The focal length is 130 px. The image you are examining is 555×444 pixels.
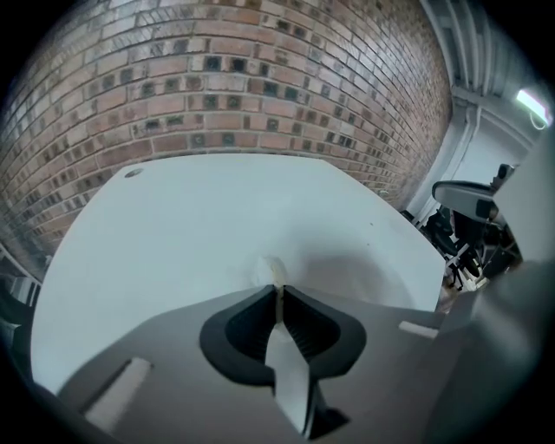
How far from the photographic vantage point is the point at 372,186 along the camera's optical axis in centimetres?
92.7

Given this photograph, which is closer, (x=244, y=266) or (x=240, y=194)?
(x=244, y=266)

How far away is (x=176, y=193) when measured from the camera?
0.202 m

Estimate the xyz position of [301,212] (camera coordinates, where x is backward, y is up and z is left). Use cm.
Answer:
(-21.7, 1.6, -4.2)

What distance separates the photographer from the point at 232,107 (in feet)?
1.045

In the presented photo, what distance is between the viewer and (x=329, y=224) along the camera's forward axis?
0.682ft

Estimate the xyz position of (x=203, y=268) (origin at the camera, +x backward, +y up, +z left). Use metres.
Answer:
(-0.121, -0.048, 0.076)

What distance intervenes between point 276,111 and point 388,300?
56.2 centimetres

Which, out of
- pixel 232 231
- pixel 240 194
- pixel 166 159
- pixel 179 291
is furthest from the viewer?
pixel 166 159

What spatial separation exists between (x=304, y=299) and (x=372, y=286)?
0.115 m

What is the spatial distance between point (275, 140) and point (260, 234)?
0.429 meters

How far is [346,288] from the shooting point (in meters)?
0.128

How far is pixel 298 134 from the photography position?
46.1 centimetres

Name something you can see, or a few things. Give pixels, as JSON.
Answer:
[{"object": "tissue", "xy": [267, 270]}]

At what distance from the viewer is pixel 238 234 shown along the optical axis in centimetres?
16.2

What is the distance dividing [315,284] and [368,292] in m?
0.069

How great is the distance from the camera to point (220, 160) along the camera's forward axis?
34.6cm

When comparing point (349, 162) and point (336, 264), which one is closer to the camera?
point (336, 264)
